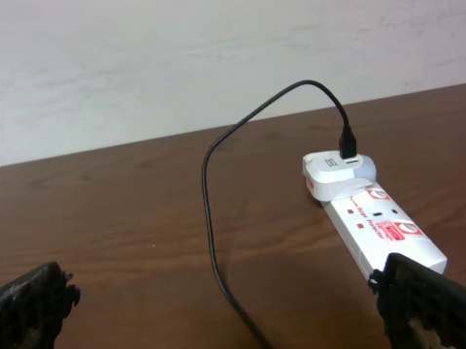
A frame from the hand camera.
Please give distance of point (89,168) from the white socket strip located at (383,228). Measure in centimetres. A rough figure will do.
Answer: 46 cm
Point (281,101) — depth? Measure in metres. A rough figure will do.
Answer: 0.61 m
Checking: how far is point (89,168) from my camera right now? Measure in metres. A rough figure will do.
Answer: 0.54 m
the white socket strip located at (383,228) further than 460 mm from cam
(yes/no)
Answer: no
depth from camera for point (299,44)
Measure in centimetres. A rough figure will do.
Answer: 55 cm
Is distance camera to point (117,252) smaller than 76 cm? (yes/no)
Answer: yes
